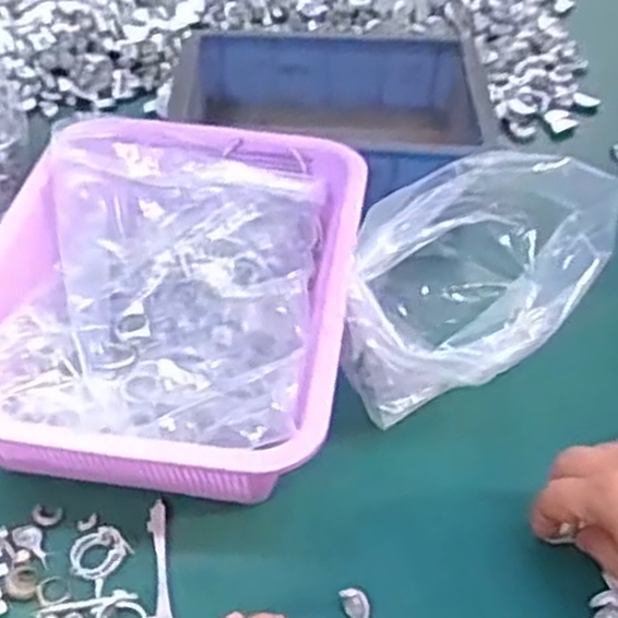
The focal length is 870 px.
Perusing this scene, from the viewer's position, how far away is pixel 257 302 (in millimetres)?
563

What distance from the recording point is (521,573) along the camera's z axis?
0.479m

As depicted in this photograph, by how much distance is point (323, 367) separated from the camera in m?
0.473

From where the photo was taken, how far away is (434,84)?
2.566 ft

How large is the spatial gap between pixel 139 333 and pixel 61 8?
433 millimetres

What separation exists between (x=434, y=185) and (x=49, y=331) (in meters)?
0.248

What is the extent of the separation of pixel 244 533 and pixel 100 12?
1.771 feet

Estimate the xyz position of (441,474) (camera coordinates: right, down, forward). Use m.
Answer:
(0.081, 0.102, 0.528)

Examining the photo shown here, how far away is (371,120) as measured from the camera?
31.43 inches

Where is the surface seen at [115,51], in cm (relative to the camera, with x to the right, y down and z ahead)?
(-17.7, -23.0, 81.8)

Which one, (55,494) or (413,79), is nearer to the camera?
(55,494)

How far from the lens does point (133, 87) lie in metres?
0.811

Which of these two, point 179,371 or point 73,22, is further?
point 73,22

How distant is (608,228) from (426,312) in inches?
5.42

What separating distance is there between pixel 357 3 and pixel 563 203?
15.18 inches

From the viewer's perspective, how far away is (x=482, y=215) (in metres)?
0.587

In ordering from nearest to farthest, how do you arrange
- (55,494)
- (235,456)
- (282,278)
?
1. (235,456)
2. (55,494)
3. (282,278)

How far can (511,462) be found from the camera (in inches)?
21.60

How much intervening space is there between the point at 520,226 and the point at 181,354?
9.74 inches

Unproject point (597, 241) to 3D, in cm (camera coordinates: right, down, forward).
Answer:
(16.5, -3.7, 51.9)

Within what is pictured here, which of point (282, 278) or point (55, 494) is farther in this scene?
point (282, 278)

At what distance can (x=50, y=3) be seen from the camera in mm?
857

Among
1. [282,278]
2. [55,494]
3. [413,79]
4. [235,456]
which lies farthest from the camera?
[413,79]
